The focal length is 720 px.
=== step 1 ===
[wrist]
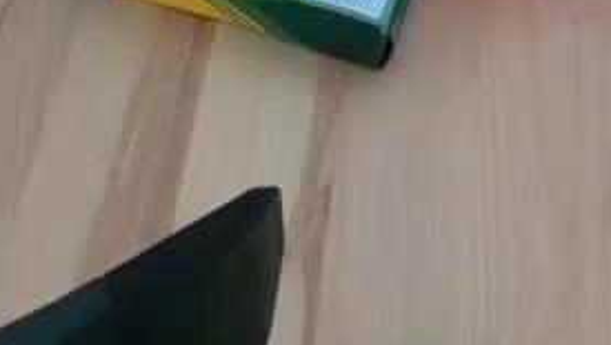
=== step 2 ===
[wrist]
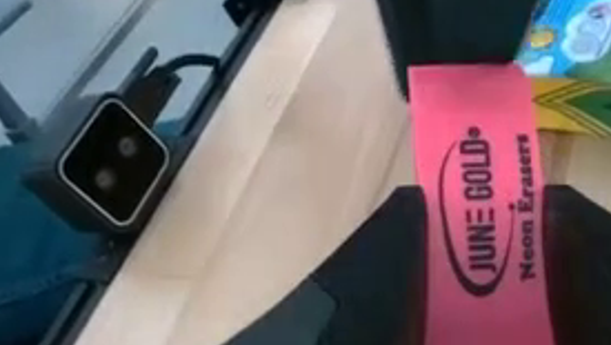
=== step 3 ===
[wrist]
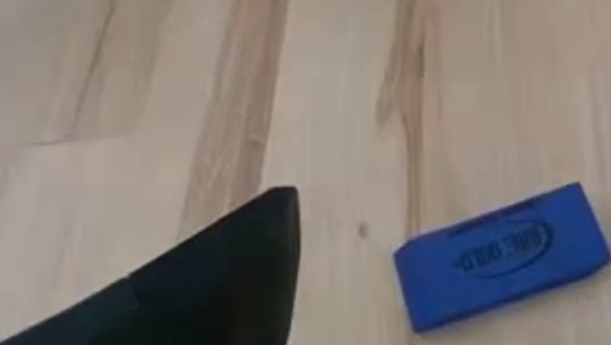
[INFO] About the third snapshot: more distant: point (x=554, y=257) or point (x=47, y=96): point (x=47, y=96)
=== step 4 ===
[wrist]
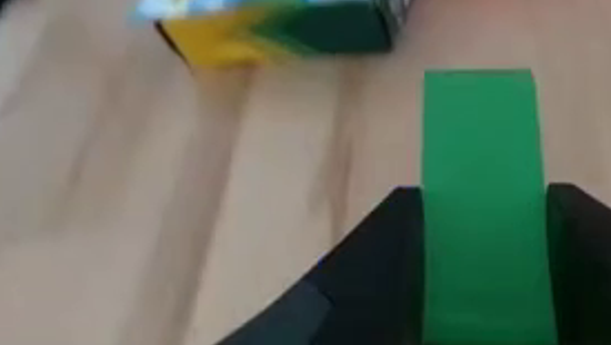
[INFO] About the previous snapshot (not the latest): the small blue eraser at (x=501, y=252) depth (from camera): 16.7 cm
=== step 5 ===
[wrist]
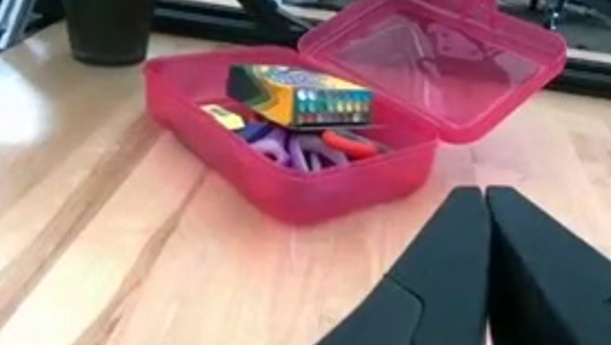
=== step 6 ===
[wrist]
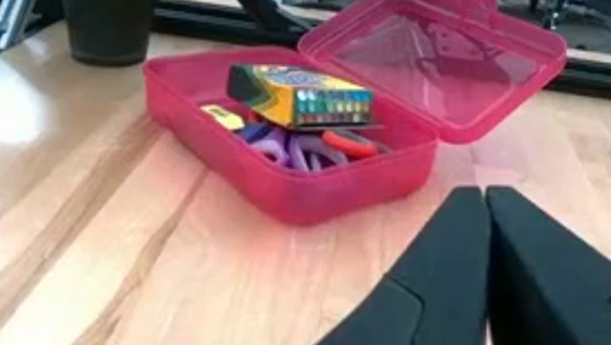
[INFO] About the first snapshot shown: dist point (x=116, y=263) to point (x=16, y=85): 7.1 cm
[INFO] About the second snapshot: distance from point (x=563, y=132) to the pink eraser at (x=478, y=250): 16.9 cm
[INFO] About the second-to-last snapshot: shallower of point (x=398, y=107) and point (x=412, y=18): point (x=398, y=107)
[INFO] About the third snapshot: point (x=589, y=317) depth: 15.9 cm
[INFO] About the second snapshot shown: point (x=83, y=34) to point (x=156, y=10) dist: 29.1 cm
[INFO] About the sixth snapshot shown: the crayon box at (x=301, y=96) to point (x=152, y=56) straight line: 24.8 cm
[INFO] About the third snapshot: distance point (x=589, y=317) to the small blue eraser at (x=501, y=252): 2.4 cm
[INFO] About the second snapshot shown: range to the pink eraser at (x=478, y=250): 10.4 cm
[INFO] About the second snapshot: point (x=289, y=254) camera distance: 28.3 cm
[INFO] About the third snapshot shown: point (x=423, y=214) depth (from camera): 18.6 cm
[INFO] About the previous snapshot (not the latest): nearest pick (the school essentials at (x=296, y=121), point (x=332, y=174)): point (x=332, y=174)
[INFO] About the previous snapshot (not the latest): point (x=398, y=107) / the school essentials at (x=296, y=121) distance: 8.5 cm
